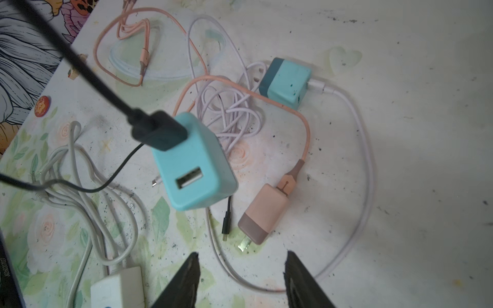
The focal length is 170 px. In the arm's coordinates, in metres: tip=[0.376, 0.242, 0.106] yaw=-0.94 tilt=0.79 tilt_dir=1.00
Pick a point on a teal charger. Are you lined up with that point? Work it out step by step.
Teal charger: pixel (197, 164)
Going straight down, the gripper lands at: (263, 243)
Gap right in the image ≈ -0.007 m
Gap up in the image ≈ 0.043 m
Image right, in the arm's axes = (cos(yaw), sin(yaw)) = (cos(-0.94), sin(-0.94)) = (0.590, -0.808)
Image up, in the arm's axes = (-sin(yaw), cos(yaw)) = (0.808, 0.590)
Move = gap right × image right + gap up × image up = -0.007 × (0.590, -0.808) + 0.043 × (0.808, 0.590) = (0.031, 0.031) m
Target = tip + move = (0.376, 0.242) + (0.031, 0.031) = (0.407, 0.273) m
Length of the move = √(0.031² + 0.031²) = 0.044 m
Lined up (within 0.02 m)? 0.044 ≥ 0.02, so no
